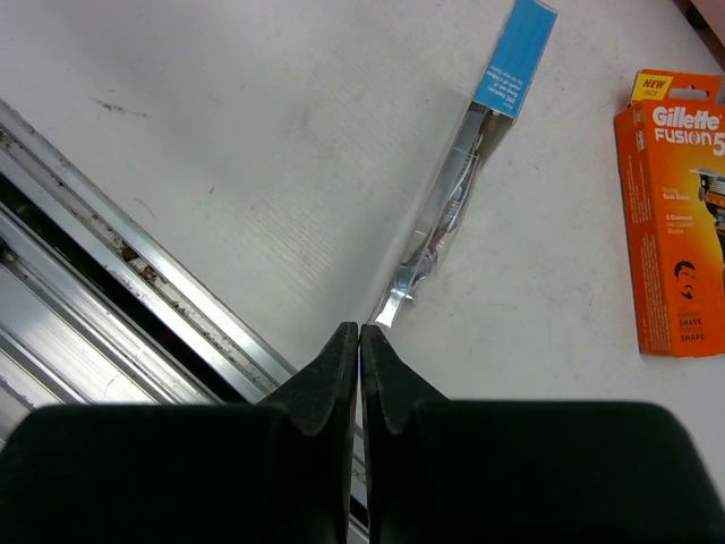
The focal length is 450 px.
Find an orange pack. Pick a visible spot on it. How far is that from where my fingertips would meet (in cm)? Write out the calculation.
Where the fingertips would meet: at (351, 327), depth ≈ 14.9 cm
Orange pack: at (671, 127), depth ≈ 30.4 cm
Ahead = object depth − fingertip depth = 30.4 − 14.9 = 15.5 cm
Right of the fingertips ≈ 21.7 cm
Down from the fingertips ≈ -11.7 cm
Straight-line distance = √(ahead² + right² + down²) = √(15.5² + 21.7² + (-11.7)²) = 29.1 cm
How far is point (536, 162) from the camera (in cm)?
30.5
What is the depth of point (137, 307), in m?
0.244
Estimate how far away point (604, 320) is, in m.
0.302
